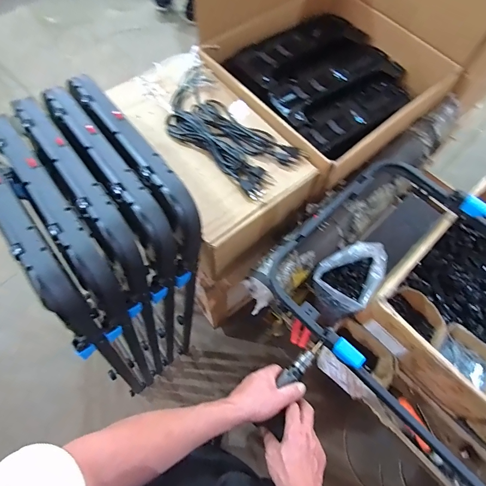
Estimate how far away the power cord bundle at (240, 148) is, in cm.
85.0
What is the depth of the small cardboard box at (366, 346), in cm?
84.9
